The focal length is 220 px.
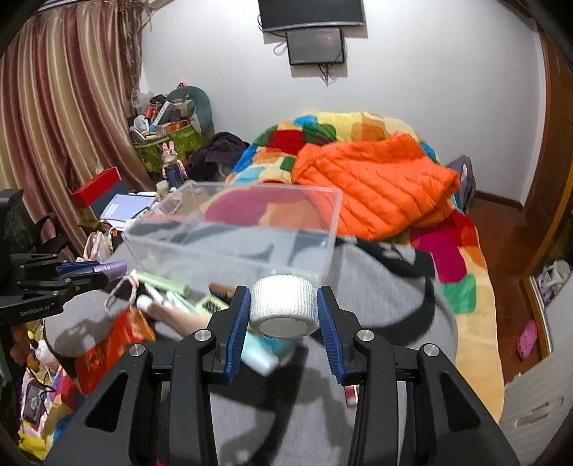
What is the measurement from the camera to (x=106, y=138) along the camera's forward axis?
126.0cm

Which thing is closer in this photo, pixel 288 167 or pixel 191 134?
pixel 288 167

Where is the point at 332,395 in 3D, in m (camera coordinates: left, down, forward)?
(-0.040, 0.136, 0.150)

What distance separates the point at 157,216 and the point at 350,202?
1.312 ft

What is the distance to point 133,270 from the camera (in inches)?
10.47

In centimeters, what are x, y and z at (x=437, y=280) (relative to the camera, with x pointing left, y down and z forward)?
(-20.6, 6.3, 24.8)

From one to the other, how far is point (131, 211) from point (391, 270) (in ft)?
3.191

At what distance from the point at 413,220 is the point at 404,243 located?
0.062m

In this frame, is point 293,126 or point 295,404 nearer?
point 295,404

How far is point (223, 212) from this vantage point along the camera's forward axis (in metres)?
0.370

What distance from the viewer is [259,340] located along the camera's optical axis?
18.4 centimetres

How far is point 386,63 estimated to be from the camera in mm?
1130

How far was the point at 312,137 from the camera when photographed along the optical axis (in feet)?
2.712

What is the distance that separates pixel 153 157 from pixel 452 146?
8.220 feet

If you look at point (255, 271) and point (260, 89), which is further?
point (260, 89)

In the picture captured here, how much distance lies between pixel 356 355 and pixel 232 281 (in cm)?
17.0

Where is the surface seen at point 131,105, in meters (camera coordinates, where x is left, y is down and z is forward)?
(1.469, -1.233, 1.489)

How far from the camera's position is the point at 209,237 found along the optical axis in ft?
1.141

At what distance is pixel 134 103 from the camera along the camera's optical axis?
1.492 meters

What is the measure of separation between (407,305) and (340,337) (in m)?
0.188

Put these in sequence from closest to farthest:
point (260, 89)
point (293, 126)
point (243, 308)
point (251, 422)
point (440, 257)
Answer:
point (243, 308), point (251, 422), point (440, 257), point (293, 126), point (260, 89)

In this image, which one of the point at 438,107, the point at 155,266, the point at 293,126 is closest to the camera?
the point at 155,266

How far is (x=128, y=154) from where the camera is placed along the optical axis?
1487 mm
